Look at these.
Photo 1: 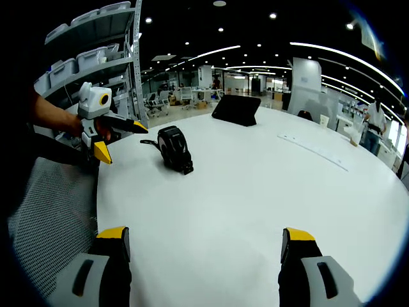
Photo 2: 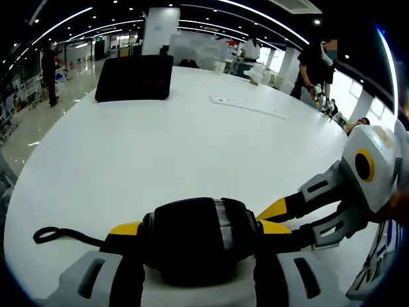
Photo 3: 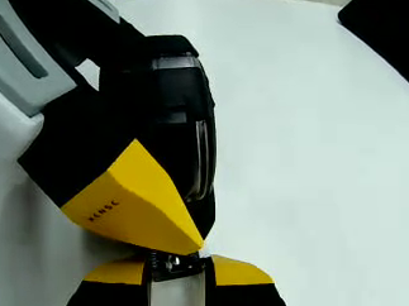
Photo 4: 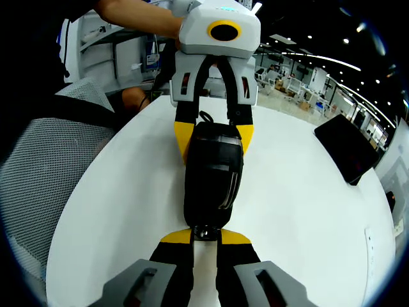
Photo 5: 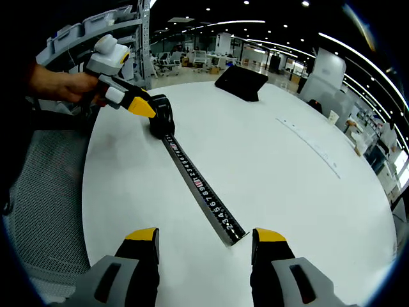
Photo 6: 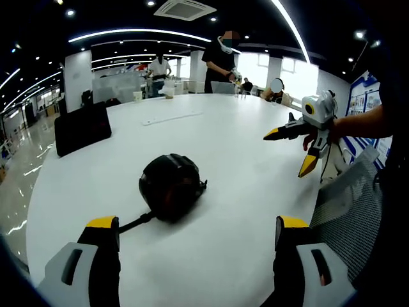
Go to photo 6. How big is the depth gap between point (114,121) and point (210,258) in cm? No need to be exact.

Approx. 39 cm

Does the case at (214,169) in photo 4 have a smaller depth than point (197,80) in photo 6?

Yep

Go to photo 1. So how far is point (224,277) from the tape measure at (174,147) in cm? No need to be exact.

Approx. 24 cm

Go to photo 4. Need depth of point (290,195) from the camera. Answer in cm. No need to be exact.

Approx. 17 cm

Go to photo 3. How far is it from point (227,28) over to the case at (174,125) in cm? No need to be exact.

Approx. 27 cm

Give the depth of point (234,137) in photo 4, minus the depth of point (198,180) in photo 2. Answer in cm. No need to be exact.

-9 cm

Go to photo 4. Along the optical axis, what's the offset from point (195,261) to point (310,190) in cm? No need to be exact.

Approx. 7 cm

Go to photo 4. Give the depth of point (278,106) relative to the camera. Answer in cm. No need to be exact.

Approx. 252 cm

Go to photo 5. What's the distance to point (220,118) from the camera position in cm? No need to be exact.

Approx. 35 cm

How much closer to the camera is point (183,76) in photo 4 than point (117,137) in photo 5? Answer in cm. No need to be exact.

15 cm

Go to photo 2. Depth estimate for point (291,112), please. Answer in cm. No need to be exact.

Approx. 58 cm

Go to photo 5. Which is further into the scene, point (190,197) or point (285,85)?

Point (285,85)

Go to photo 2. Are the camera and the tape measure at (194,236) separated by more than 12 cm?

Nope

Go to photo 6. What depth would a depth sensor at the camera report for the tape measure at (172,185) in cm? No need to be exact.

Approx. 16 cm

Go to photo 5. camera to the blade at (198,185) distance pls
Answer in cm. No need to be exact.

Approx. 20 cm

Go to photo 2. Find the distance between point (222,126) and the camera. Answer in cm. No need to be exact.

Approx. 31 cm

